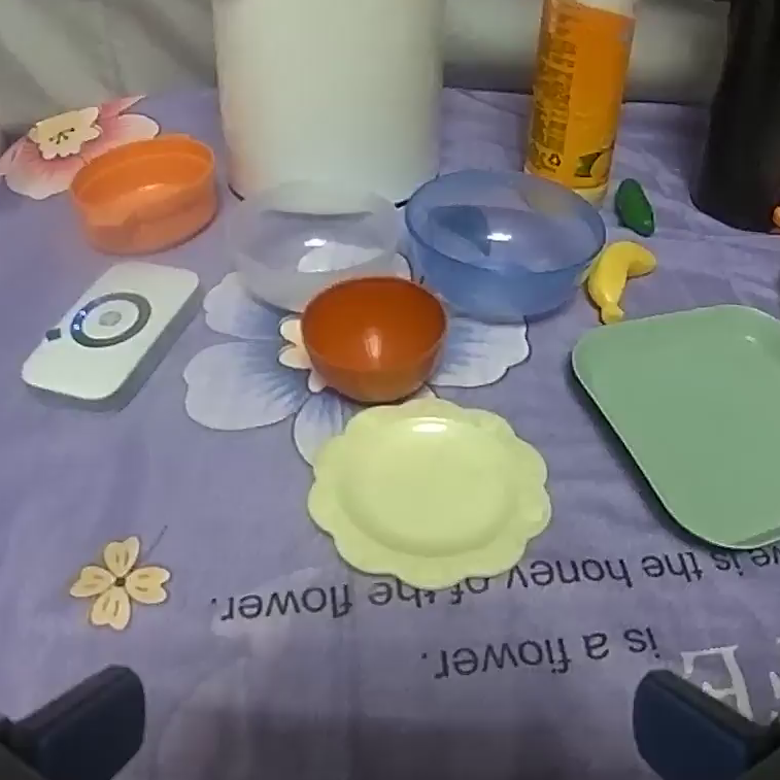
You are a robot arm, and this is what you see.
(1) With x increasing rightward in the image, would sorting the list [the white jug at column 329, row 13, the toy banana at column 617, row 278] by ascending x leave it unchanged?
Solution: yes
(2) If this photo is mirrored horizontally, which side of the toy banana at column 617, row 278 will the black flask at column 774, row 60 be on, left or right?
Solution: left
